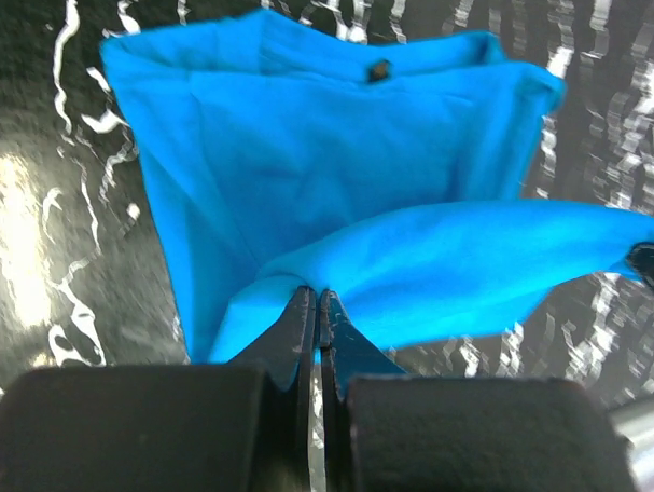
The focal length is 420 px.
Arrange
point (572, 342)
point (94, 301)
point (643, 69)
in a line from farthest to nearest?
point (572, 342)
point (643, 69)
point (94, 301)

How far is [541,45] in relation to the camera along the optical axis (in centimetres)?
31.3

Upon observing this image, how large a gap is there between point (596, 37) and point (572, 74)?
0.115 feet

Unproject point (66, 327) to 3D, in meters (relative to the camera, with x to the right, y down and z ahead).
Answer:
(-0.146, 0.046, 0.232)

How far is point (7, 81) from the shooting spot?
0.635 ft

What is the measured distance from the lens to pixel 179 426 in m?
0.037

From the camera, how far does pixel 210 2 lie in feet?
0.717

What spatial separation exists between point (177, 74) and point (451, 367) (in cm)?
31.0

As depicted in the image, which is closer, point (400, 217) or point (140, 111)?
point (400, 217)

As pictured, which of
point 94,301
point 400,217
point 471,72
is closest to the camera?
point 400,217

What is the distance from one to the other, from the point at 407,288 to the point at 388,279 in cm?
1.2

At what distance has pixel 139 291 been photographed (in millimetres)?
243

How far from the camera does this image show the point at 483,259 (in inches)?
7.61

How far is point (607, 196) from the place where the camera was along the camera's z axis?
391 mm

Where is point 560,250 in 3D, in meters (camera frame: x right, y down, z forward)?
(0.114, 0.002, 0.203)

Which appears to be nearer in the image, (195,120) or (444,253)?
(444,253)

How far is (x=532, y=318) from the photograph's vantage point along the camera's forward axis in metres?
0.394

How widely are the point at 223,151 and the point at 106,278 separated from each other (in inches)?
3.83

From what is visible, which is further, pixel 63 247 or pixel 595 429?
pixel 63 247

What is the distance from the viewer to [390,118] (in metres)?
0.269

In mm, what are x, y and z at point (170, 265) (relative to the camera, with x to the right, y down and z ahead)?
(-89, 11, 240)

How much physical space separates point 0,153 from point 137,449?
23.0 centimetres

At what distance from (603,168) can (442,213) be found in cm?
28.5
